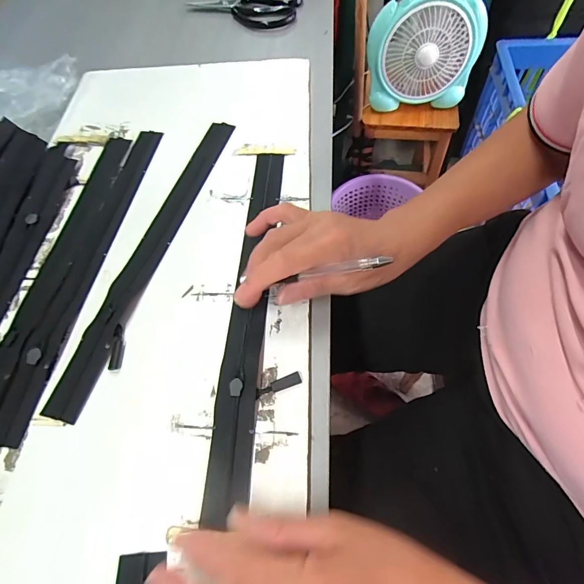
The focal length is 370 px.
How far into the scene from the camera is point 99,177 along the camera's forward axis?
42.1cm

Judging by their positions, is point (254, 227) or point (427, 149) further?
point (427, 149)

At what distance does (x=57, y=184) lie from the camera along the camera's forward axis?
0.406 m

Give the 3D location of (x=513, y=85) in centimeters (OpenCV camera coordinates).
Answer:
(51.5, -48.2, 86.6)

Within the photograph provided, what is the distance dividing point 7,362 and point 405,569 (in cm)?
32.8

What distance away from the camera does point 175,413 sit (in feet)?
0.943

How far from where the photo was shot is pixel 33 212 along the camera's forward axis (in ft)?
1.249

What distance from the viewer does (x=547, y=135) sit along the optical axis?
32.2 cm

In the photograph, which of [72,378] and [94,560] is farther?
[72,378]

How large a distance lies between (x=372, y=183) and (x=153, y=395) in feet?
2.884

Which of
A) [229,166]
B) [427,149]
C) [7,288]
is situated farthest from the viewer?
[427,149]

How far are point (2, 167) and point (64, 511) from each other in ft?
1.149

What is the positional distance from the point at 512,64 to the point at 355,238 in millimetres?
921

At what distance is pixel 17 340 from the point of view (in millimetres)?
316

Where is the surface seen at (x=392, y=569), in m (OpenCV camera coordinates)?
(0.054, 0.149, 0.199)

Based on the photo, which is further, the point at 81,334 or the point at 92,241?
the point at 92,241

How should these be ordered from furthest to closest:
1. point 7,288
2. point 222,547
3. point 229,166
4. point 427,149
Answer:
point 427,149 > point 229,166 > point 7,288 > point 222,547

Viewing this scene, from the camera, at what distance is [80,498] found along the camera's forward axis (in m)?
0.264

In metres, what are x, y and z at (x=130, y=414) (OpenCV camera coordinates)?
(-0.126, 0.095, 0.288)

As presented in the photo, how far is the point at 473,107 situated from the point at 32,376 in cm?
124.9

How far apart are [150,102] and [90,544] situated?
0.548 m

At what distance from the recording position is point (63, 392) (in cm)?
30.0

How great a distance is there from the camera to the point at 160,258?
0.359 m
